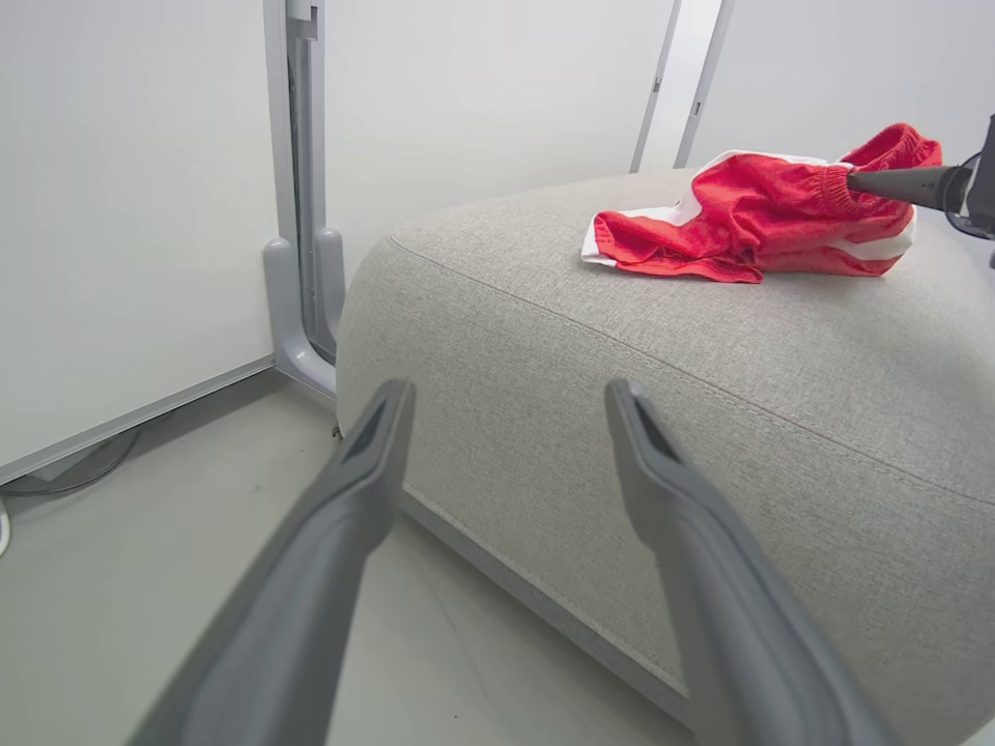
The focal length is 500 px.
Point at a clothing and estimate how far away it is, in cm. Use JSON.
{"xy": [769, 216], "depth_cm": 36.5}
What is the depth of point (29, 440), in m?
0.474
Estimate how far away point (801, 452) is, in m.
0.270
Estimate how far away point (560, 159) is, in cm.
111.2
